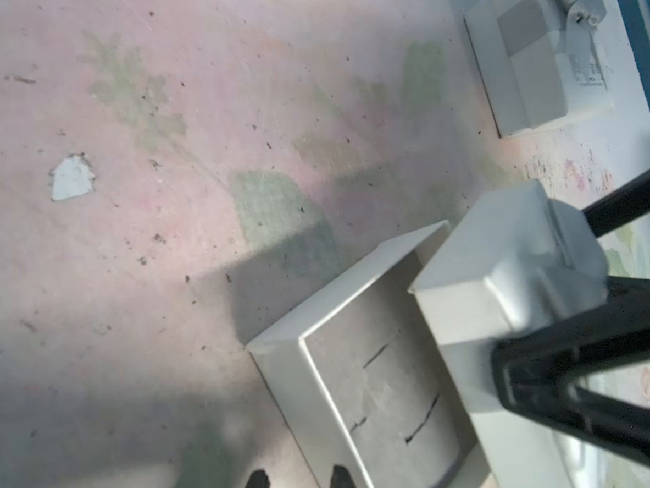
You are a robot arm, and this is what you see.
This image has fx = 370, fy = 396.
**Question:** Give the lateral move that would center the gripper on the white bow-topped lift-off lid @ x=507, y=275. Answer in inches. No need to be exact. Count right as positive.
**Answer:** 2

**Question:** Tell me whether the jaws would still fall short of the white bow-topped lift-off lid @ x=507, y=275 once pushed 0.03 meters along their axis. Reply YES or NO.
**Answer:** NO

